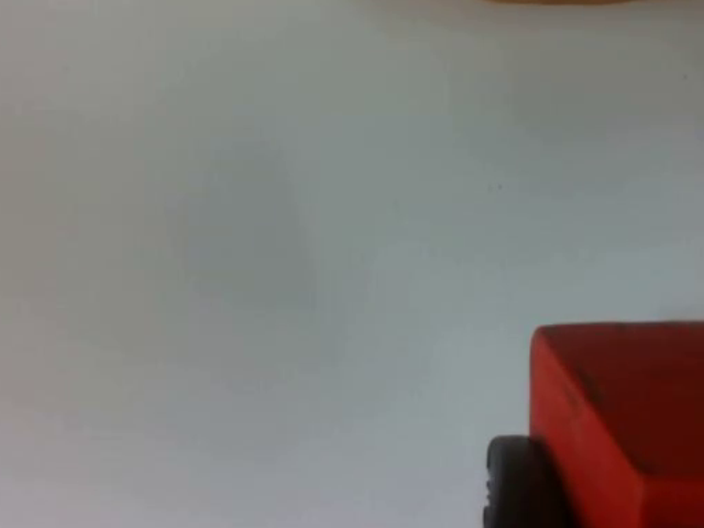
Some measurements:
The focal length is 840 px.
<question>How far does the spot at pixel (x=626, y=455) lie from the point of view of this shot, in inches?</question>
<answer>3.2 in</answer>
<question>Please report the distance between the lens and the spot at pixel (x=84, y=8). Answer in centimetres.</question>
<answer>29.0 cm</answer>
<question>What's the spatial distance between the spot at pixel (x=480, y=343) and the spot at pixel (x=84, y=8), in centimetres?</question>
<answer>17.7 cm</answer>
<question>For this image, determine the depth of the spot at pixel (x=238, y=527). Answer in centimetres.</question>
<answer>28.3 cm</answer>
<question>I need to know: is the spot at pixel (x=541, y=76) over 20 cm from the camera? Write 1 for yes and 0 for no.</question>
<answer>1</answer>
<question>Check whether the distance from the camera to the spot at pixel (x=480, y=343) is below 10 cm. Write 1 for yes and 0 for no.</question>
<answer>0</answer>
